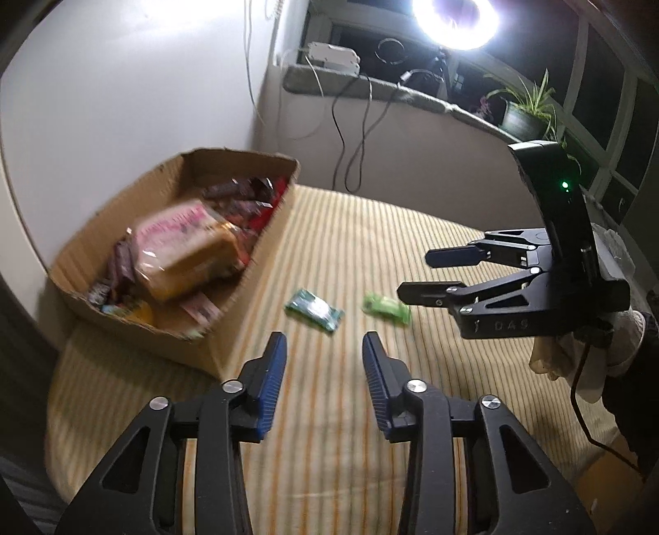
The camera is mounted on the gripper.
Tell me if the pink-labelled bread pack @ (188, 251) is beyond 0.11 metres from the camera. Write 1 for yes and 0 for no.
1

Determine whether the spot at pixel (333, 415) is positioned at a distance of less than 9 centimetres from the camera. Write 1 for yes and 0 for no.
0

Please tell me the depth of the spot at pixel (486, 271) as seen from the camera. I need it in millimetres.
The spot at pixel (486, 271) sits about 305 millimetres away.

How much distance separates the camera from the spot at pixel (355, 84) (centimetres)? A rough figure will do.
Estimated at 49 centimetres.

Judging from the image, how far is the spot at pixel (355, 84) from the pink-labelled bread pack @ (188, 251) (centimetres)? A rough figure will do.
approx 57 centimetres

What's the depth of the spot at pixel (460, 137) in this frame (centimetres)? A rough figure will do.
54 centimetres, roughly.

